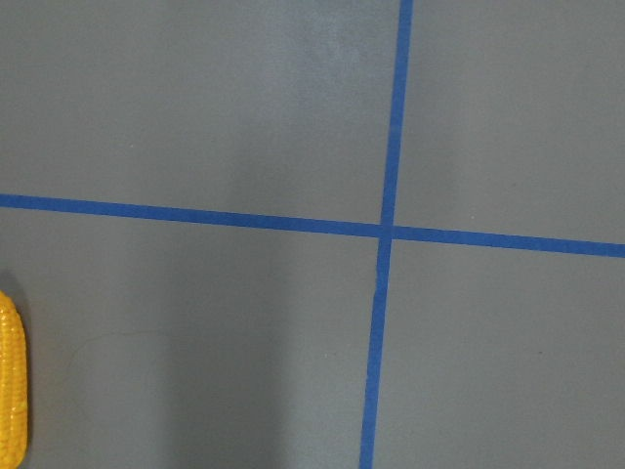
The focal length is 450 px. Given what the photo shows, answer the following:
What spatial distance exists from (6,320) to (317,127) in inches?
10.64

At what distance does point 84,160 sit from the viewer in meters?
0.339

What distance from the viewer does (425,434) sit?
337 millimetres

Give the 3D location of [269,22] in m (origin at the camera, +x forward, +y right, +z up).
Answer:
(0.344, -0.033, 0.160)

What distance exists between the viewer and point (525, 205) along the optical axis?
34.4 centimetres

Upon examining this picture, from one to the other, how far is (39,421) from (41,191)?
17.1 centimetres

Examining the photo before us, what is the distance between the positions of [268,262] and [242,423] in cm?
12.1

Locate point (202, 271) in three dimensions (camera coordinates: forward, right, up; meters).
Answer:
(0.338, -0.083, -0.029)

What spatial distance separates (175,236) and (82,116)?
0.115 m

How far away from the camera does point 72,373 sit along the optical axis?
13.10 inches

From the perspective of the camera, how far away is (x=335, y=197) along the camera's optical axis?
0.342 m

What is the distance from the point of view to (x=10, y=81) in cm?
34.0

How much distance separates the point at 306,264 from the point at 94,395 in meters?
0.184

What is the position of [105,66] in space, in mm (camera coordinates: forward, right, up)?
(341, -157, 126)

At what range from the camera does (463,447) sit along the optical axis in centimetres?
33.7

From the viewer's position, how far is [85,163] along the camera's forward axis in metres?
0.339

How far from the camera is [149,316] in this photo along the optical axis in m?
0.336

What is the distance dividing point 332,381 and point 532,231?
190mm
